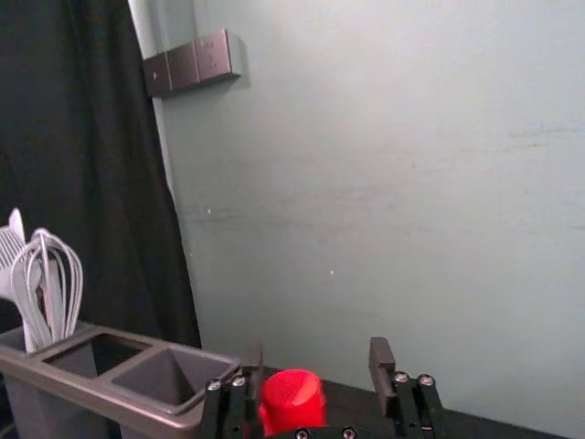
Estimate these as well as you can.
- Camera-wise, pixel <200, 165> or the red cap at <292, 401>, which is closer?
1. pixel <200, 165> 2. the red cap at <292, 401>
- 2
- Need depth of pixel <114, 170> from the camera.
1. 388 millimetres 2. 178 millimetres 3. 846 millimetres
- 3
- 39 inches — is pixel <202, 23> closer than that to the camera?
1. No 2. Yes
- 2
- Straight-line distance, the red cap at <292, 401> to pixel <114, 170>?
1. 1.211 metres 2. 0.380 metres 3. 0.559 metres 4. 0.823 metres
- 4
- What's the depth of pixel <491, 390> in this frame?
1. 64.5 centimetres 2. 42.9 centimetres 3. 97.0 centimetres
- 1
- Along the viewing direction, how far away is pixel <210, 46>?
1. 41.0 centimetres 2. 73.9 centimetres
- 2
